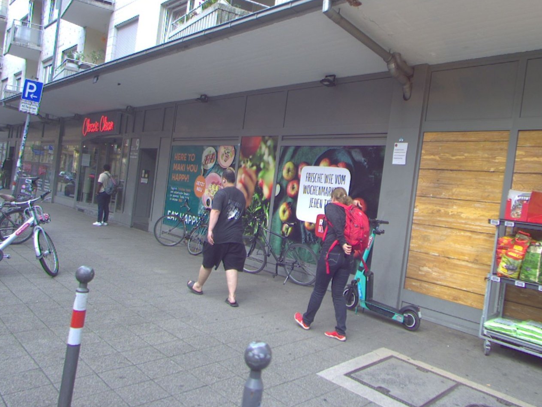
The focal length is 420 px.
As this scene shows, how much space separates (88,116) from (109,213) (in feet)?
15.2

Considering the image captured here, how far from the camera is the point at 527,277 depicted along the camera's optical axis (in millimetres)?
4171

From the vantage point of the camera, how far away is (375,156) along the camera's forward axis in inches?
249

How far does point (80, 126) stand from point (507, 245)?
15.6 m

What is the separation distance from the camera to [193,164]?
33.3 feet

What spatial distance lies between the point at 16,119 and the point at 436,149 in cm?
2166

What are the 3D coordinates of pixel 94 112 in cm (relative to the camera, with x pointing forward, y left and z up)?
(1494, 601, 301)

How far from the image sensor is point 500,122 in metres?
5.05

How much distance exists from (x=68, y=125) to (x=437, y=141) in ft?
51.5

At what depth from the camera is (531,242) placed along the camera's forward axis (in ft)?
13.6

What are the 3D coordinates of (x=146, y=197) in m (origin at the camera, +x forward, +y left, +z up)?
(12.63, 3.61, 0.16)

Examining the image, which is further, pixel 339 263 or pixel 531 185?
pixel 531 185

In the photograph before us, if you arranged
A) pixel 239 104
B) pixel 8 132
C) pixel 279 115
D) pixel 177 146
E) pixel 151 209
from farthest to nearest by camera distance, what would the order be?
pixel 8 132, pixel 151 209, pixel 177 146, pixel 239 104, pixel 279 115

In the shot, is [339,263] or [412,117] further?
[412,117]

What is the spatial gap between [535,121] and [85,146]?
56.7 feet

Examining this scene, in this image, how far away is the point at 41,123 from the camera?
61.6 ft

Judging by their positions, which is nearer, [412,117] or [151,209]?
[412,117]

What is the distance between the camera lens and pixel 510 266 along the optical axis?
4.26m

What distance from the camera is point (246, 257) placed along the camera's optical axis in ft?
18.4

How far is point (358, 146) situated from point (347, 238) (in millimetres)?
2665

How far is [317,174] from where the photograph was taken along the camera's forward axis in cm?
717

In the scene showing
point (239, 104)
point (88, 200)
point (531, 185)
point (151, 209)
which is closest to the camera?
point (531, 185)

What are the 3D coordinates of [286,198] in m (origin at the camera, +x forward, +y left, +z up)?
(7.72, -0.29, 0.09)
